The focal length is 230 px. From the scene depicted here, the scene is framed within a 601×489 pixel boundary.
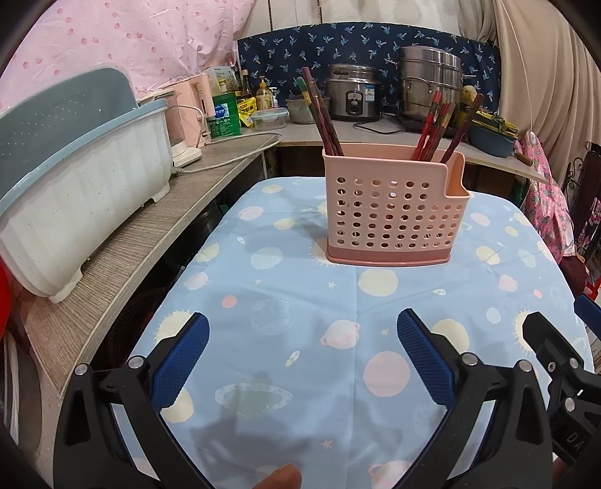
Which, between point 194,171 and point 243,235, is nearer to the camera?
point 243,235

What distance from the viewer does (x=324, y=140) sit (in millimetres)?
245

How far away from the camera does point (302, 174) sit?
2.809 ft

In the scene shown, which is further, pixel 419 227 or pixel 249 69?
pixel 249 69

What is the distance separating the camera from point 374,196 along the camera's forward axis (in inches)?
9.53

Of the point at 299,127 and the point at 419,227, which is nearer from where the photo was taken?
the point at 419,227

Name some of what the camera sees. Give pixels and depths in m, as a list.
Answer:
- pink perforated utensil holder (394,218): 0.253 m
- wooden counter (142,256): 0.257 m
- rice cooker (353,98): 0.786 m

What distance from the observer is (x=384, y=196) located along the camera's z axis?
0.24 metres

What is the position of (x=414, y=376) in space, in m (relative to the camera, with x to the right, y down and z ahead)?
(0.111, 0.129, 0.179)

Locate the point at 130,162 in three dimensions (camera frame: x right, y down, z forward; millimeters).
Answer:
(-270, -129, 276)

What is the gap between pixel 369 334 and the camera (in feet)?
0.74

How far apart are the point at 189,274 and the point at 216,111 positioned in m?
0.62

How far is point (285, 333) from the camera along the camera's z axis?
236 millimetres

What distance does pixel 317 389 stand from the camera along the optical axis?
7.31 inches

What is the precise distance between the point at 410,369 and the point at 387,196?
0.602 feet

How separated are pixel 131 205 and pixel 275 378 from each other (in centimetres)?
34.2

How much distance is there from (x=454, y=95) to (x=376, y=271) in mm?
846

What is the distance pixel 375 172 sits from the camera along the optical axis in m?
0.22
